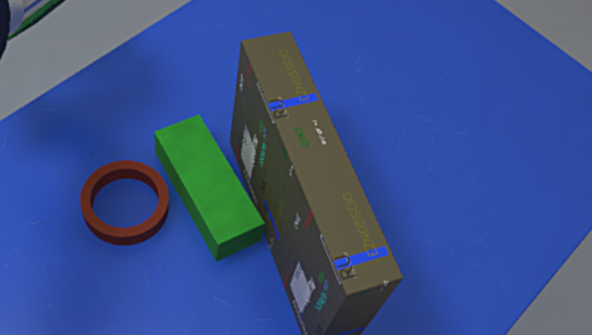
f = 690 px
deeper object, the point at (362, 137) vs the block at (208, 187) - the point at (362, 137)
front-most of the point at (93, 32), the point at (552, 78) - the point at (552, 78)
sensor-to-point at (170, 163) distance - 79.6 cm
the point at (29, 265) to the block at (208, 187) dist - 21.3 cm
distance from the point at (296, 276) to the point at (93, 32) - 140.1 cm
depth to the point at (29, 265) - 75.2 cm
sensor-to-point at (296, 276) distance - 72.0 cm
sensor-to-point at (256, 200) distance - 80.8 cm
